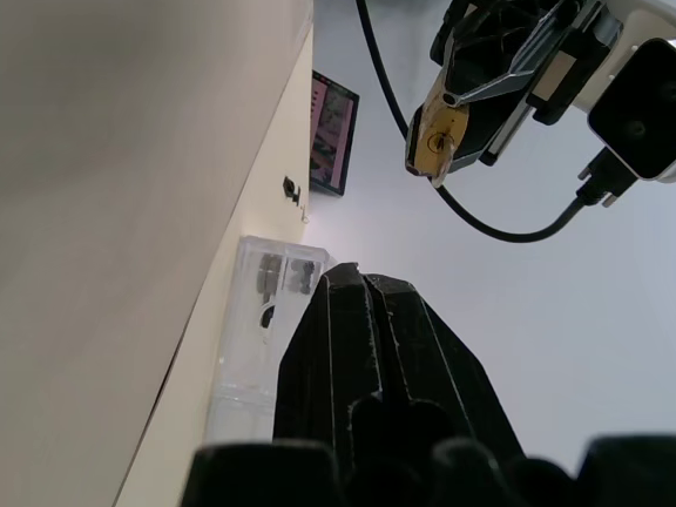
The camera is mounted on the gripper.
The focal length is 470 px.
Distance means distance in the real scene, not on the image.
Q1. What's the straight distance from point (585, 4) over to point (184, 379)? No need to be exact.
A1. 0.33 metres or so.

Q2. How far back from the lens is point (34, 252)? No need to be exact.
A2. That's 0.14 metres.

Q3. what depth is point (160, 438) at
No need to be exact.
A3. Close to 0.32 metres.

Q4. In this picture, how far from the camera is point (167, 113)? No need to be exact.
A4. I'd estimate 0.23 metres.

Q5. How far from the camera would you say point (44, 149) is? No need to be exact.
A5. I'd say 0.14 metres.

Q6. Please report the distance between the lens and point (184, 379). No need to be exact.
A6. Maybe 0.35 metres.

